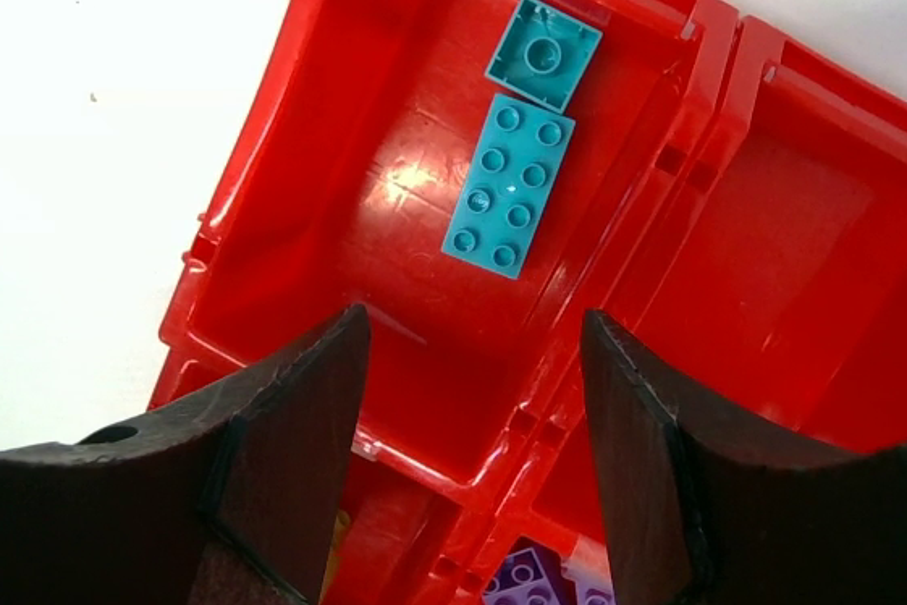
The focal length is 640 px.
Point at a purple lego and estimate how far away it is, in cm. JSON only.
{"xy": [523, 597], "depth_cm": 27.7}
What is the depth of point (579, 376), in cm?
18.8
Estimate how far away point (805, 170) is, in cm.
24.2
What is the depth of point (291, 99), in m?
0.188
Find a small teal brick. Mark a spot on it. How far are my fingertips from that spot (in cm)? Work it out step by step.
Where the fingertips would meet: at (471, 322), depth ≈ 14.9 cm
Small teal brick: at (519, 152), depth ≈ 23.4 cm
Ahead = object depth - fingertip depth = 23.4 - 14.9 = 8.5 cm
Right of the fingertips ≈ 1.5 cm
Down from the fingertips ≈ -5.2 cm
Straight-line distance = sqrt(ahead^2 + right^2 + down^2) = sqrt(8.5^2 + 1.5^2 + (-5.2)^2) = 10.1 cm
